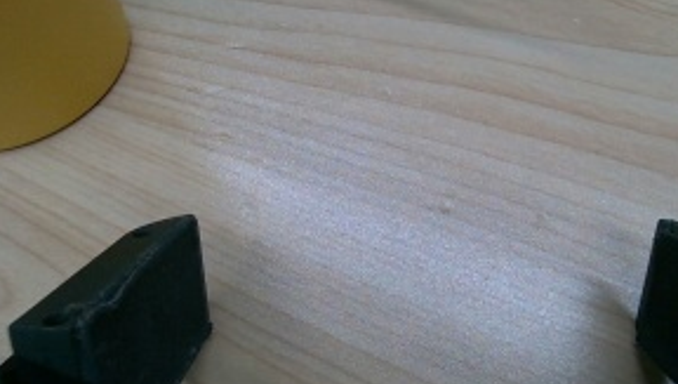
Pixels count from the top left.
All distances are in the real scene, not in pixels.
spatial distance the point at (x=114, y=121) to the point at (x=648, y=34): 139 millimeters
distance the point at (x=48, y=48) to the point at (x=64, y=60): 5 millimeters
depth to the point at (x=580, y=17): 137 millimeters
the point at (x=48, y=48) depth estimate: 114 millimeters
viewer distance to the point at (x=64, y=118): 126 millimeters
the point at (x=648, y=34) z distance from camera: 133 millimeters
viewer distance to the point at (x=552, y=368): 92 millimeters
